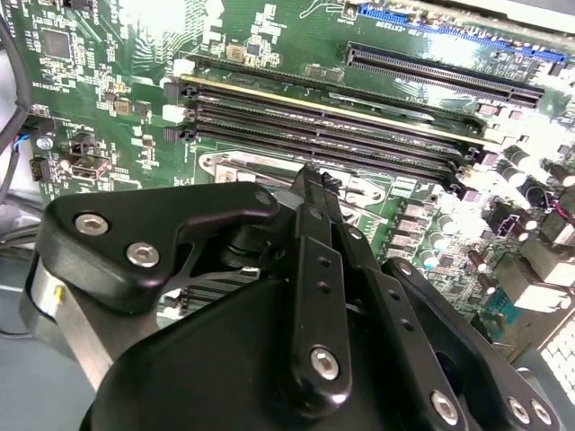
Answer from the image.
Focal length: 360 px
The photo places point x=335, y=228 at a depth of 12.4cm.
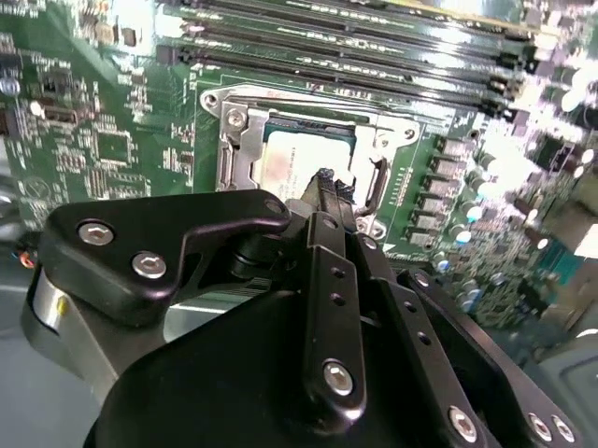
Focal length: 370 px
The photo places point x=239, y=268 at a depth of 10.8cm.
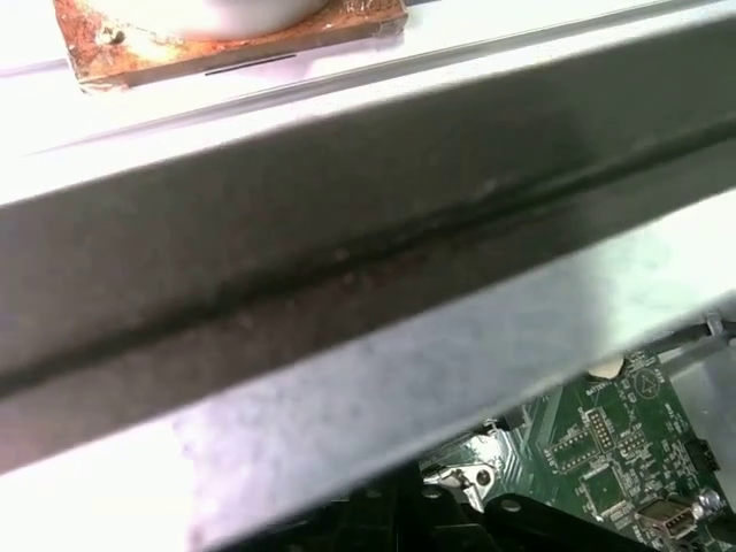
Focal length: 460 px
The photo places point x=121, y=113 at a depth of 19.7cm.
